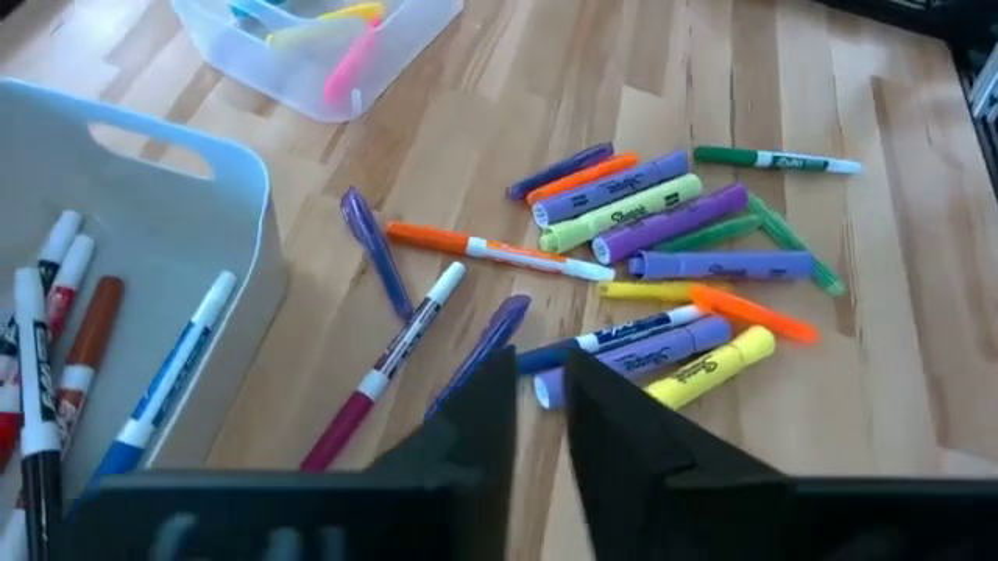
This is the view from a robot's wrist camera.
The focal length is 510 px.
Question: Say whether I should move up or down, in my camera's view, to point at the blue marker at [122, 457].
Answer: Down.

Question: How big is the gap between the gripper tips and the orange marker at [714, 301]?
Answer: Roughly 218 mm.

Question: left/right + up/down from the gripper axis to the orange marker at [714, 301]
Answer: 113 mm right, 54 mm down.

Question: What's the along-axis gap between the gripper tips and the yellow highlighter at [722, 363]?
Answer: Roughly 148 mm.

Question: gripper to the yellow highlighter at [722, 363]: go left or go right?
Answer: Right.

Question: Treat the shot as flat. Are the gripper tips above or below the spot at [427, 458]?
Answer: Above.

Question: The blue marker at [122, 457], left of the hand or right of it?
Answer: Left.

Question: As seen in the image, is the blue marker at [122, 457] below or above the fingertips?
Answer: Below.

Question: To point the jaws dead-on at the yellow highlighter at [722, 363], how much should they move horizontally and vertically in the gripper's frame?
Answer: 110 mm right, 79 mm down.

